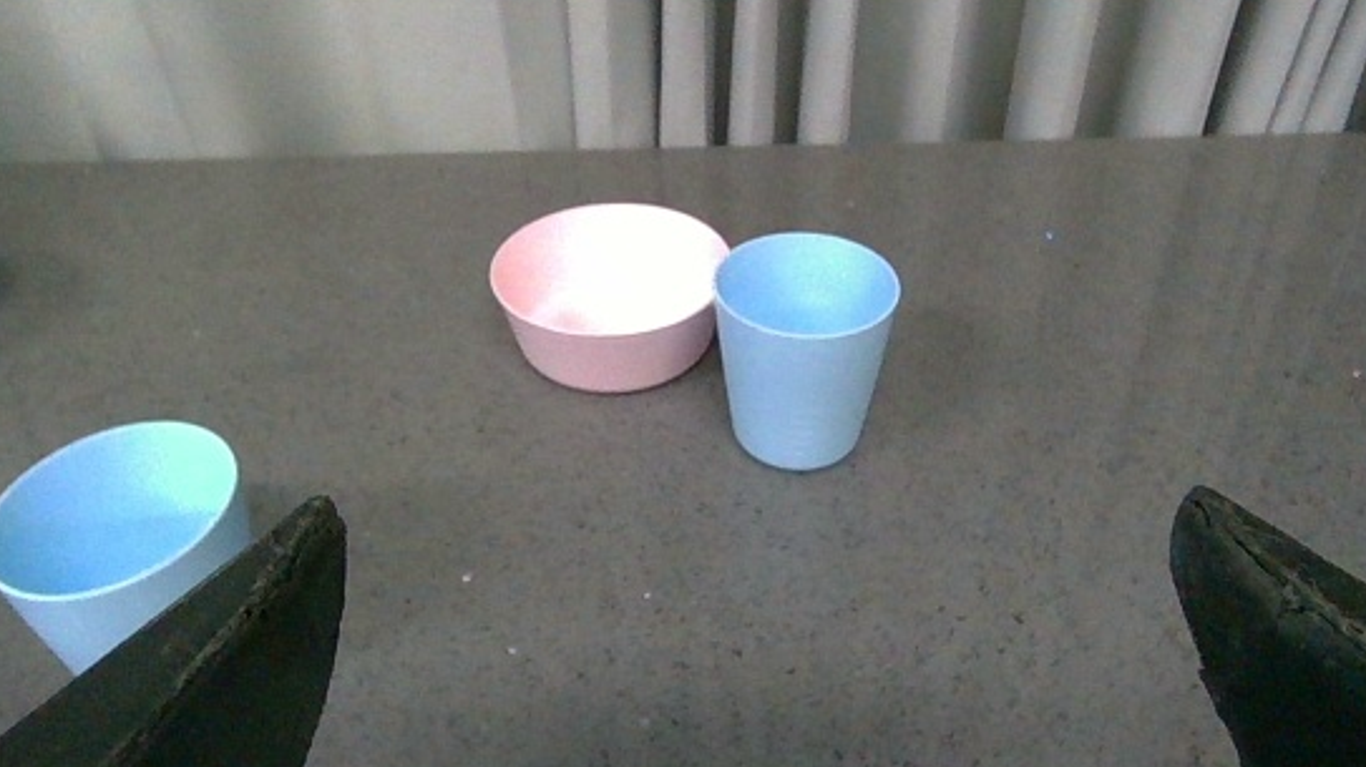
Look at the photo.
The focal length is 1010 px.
object width the cup at x=808, y=303: 2.6 inches.
longest side of the cup at x=808, y=303: 4.1 inches.
the cup at x=808, y=303 observed depth: 18.0 inches.
